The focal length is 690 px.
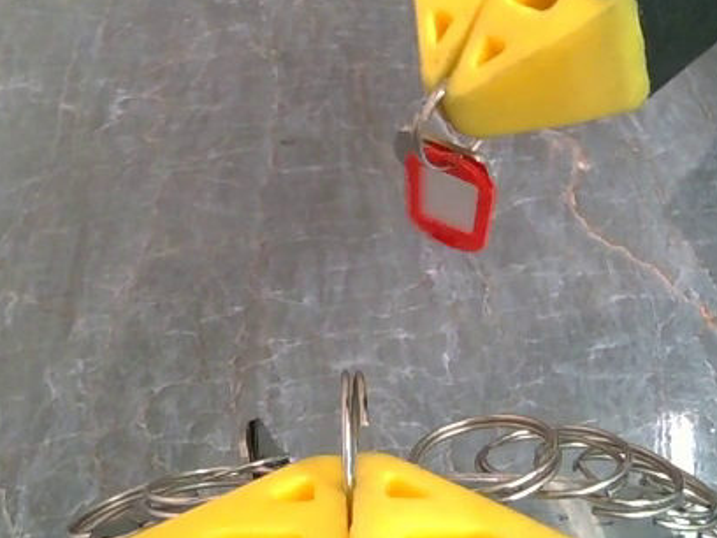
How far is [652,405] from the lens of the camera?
0.29m

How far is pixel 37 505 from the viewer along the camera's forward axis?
266 mm

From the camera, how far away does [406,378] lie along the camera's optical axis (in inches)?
11.65

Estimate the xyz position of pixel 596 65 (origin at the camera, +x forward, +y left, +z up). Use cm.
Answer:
(12.5, -4.3, 3.7)

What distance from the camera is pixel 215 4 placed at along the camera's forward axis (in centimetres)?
43.3

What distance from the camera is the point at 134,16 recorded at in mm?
426

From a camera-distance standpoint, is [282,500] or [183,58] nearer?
[282,500]

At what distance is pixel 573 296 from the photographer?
1.043 feet

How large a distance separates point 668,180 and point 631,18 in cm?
26.3

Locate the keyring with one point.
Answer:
(557, 456)

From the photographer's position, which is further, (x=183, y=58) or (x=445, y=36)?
(x=183, y=58)

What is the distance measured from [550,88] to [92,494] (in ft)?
0.76

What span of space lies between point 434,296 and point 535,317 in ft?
0.15

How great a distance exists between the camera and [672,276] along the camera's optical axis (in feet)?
1.06

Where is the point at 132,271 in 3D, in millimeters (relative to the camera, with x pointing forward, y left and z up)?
(324, 107, -1)

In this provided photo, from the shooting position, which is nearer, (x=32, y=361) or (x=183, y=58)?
(x=32, y=361)

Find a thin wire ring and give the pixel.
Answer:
(350, 415)

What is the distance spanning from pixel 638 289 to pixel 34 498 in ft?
0.89

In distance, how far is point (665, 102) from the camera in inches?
15.16
